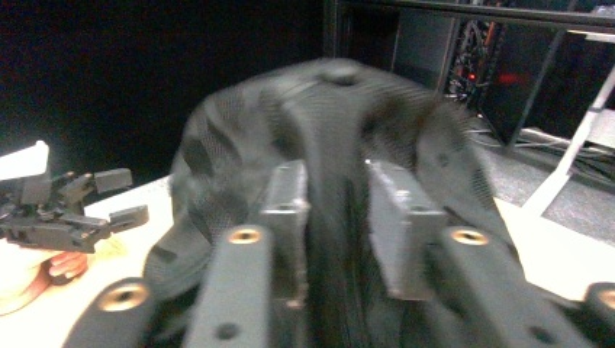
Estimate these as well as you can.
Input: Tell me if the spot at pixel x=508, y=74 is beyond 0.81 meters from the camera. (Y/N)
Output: Y
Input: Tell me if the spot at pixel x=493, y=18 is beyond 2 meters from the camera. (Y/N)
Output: N
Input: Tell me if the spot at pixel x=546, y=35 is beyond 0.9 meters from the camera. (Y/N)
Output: Y
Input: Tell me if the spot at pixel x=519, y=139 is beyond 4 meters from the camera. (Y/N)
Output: N
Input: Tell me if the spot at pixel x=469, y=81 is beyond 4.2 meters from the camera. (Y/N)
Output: N
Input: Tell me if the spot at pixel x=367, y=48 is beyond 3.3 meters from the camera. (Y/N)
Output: N
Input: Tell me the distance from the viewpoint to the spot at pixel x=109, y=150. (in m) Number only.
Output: 1.03
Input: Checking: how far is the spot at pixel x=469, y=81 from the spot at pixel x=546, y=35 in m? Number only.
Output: 0.54
